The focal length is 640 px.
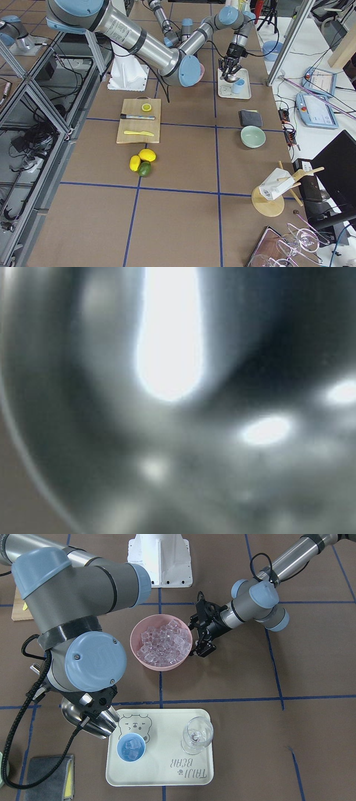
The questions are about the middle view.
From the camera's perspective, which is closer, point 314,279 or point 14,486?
point 314,279

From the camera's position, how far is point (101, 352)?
0.116 m

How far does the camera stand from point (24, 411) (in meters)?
0.118

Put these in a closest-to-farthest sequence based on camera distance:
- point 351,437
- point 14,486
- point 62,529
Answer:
point 351,437, point 14,486, point 62,529

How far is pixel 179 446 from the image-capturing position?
111mm

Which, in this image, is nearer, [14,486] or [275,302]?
[275,302]

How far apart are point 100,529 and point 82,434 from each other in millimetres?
17

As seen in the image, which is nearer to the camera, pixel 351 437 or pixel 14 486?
pixel 351 437

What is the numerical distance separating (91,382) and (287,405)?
0.115 ft

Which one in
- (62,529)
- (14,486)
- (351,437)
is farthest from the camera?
(62,529)

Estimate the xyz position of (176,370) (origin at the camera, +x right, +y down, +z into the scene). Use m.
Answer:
(0.000, -0.005, 0.114)

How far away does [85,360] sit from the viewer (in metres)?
0.116

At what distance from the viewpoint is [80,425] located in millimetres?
115

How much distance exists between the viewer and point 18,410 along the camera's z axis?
0.118 metres

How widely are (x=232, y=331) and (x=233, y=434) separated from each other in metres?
0.019

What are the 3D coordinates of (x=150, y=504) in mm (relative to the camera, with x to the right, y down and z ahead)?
(-5, 18, 110)

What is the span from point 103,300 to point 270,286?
0.030 meters

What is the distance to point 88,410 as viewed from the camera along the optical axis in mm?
115

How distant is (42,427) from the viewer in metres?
0.117

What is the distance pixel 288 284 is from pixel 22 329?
4.9 cm

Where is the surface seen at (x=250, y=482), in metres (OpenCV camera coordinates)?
(0.012, 0.014, 0.108)

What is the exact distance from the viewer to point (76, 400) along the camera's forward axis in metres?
0.116
